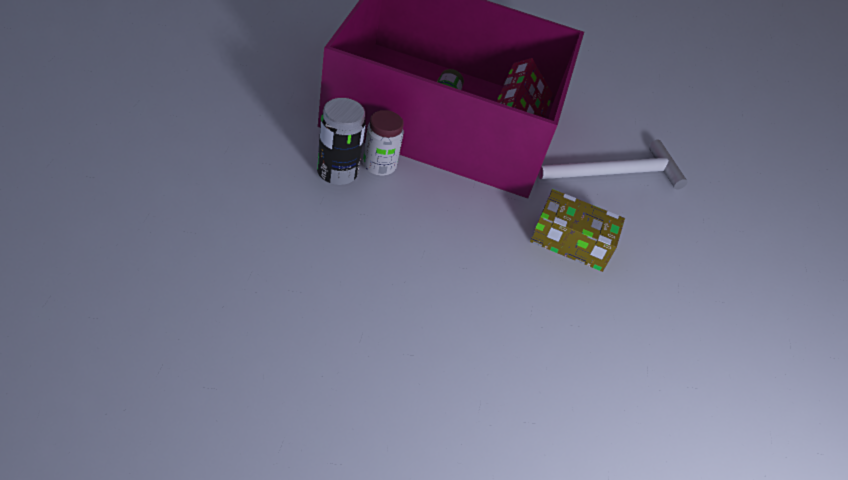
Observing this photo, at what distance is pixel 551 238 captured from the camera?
1202 millimetres

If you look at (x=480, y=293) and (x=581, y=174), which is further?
(x=581, y=174)

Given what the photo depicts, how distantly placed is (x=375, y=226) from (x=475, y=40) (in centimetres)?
48.2

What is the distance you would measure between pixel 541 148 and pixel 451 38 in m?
0.38

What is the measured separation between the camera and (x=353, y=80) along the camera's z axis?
1.23 meters

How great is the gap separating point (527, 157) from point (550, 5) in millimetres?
676

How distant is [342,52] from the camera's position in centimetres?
119.7

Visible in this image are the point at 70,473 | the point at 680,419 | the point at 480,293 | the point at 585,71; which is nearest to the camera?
the point at 70,473

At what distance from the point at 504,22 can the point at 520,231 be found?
0.43 meters

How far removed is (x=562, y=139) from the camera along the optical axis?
1.42 meters

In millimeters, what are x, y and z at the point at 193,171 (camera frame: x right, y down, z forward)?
(-378, -112, 1200)

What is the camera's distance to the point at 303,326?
104.3 centimetres

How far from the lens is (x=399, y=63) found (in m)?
1.49

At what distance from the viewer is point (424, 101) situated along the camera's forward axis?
1.21m

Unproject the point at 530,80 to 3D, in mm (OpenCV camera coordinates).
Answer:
(196, -294, 1348)

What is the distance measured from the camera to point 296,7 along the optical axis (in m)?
1.56
